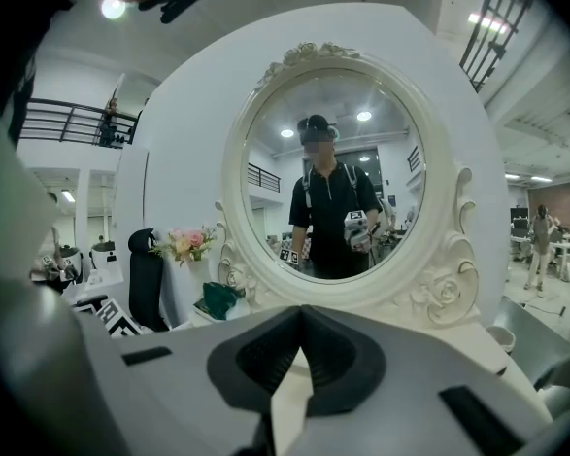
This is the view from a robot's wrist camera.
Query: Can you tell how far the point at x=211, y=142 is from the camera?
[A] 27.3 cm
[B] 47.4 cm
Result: [B] 47.4 cm
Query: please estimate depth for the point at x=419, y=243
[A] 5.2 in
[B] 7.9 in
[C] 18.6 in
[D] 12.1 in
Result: [B] 7.9 in
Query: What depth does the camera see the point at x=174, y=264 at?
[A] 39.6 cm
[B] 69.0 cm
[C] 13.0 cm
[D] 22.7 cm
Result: [B] 69.0 cm
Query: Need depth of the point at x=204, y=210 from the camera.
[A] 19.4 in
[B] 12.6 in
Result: [A] 19.4 in
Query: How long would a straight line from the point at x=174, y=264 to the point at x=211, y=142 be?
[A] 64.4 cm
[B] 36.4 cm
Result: [A] 64.4 cm
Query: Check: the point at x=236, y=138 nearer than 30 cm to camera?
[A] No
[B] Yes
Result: [A] No
